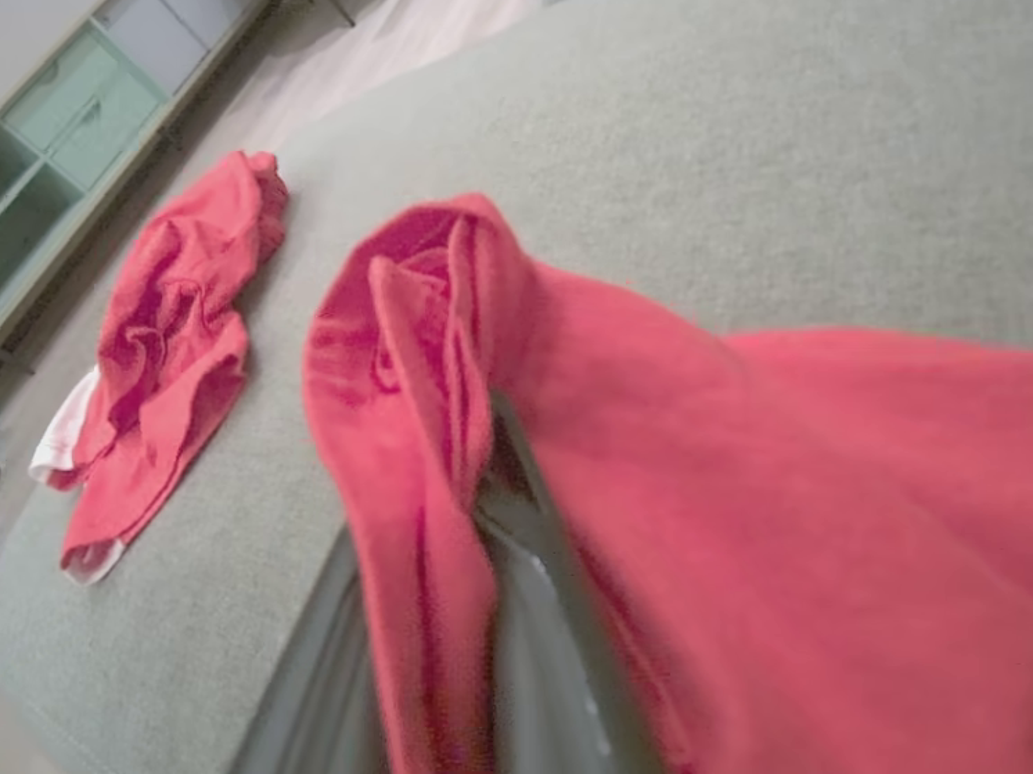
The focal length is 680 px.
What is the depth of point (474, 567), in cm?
7.5
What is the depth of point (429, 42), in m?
1.61
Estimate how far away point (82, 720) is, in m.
0.32
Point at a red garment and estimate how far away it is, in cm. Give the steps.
Position in the image: (175, 331)
Edge pixels: (96, 578), (239, 153)
Size in the image = √((239 - 96)² + (578 - 153)²) = 448 px
Physical size ≈ 26.6 cm
Depth = focal length · physical size / size in the image = 680 · 26.6 / 448 = 40.4 cm
